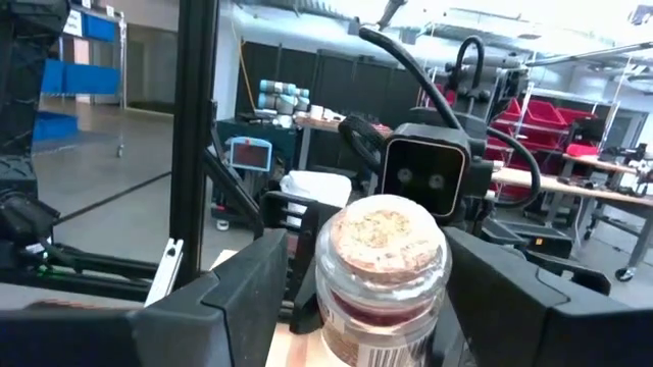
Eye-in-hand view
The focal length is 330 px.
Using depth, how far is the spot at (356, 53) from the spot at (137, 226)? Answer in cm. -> 255.3 cm
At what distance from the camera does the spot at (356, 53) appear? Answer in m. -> 3.358 m
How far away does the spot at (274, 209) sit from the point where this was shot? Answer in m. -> 0.211 m
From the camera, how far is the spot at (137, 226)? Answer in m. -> 2.484 m
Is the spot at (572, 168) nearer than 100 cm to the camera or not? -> no
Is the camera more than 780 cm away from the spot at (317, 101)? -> no
